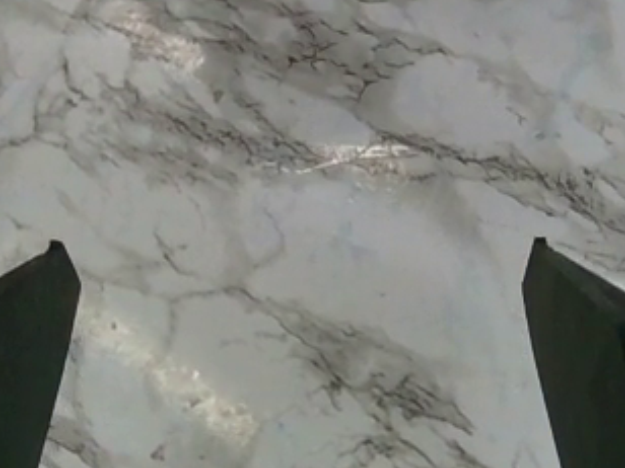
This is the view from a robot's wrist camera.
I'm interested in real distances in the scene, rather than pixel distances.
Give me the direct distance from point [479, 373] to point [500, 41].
16.1 cm
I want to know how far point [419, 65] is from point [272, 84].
7.6 cm
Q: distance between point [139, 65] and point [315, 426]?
21.0 cm
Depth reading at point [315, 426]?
39.2 cm
